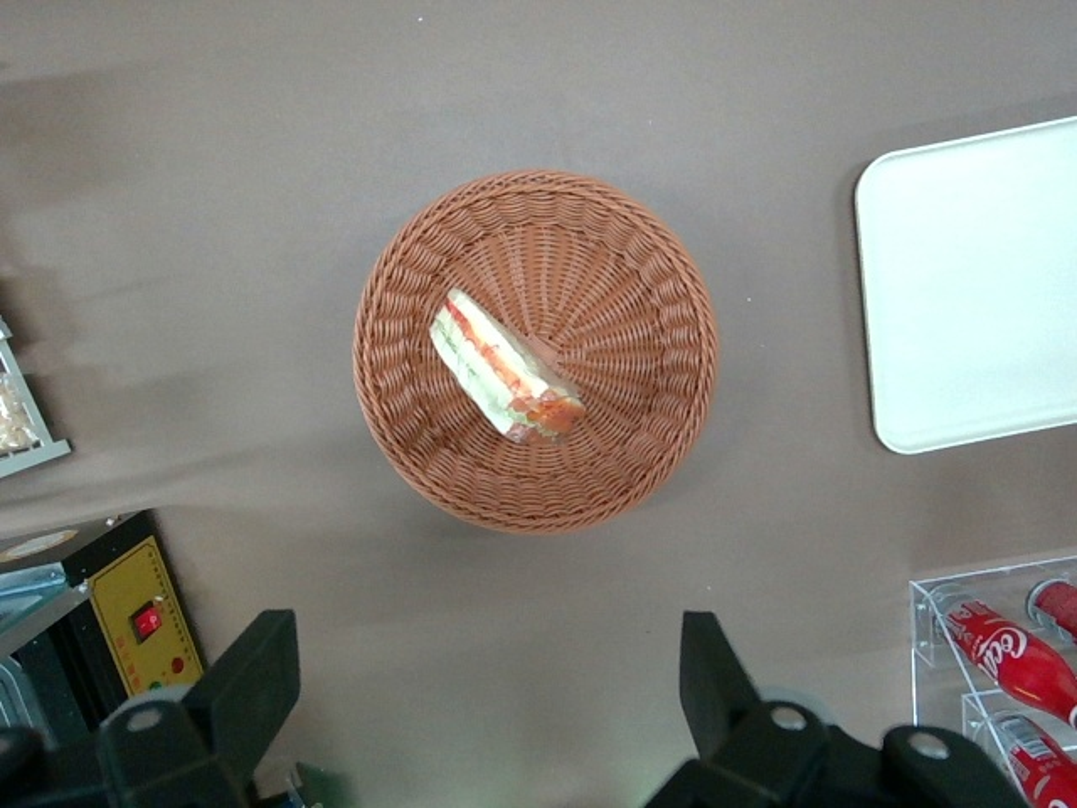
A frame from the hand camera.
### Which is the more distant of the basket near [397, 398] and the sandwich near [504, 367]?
The basket

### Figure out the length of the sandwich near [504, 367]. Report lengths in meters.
0.143 meters

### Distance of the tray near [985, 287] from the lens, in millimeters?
570 millimeters

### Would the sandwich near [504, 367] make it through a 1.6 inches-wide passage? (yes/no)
No

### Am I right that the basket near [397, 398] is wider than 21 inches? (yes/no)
No

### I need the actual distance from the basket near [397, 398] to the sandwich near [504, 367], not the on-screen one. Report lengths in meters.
0.126 meters

